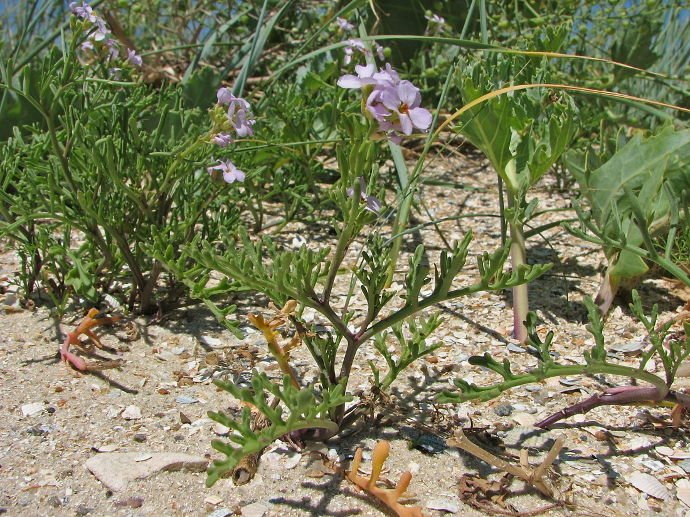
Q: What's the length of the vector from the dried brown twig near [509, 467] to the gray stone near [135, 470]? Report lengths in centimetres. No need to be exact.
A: 14 centimetres
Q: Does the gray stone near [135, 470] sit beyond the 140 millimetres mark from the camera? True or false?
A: true
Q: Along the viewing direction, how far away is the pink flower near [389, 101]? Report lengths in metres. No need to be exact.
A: 0.31 metres
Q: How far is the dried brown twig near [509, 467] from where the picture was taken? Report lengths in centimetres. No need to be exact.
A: 34 centimetres
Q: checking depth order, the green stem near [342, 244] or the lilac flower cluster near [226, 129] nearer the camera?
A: the green stem
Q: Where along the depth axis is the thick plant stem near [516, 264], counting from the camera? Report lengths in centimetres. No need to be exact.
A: 46 centimetres
